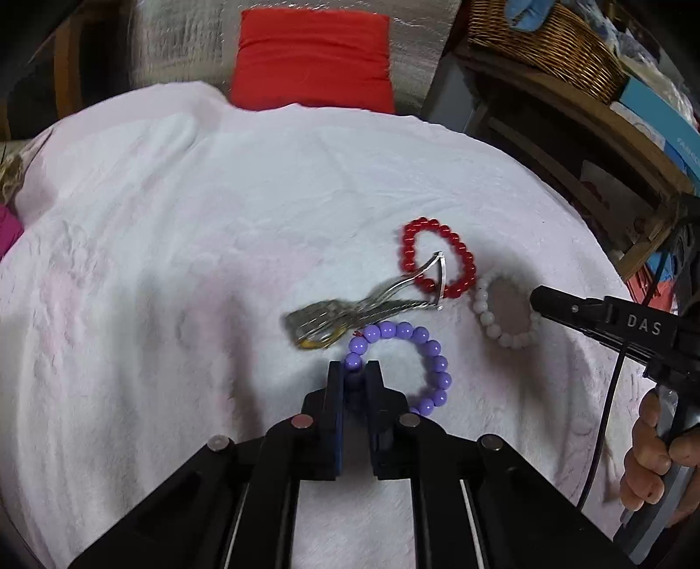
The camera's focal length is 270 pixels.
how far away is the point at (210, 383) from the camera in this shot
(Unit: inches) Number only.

4.4

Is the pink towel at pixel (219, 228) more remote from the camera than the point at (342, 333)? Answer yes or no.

yes

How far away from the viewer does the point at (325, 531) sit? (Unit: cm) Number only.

8.5

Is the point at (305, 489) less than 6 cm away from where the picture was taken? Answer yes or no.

no

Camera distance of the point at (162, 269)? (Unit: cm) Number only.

14.2

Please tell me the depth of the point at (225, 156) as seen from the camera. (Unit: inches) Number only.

9.6

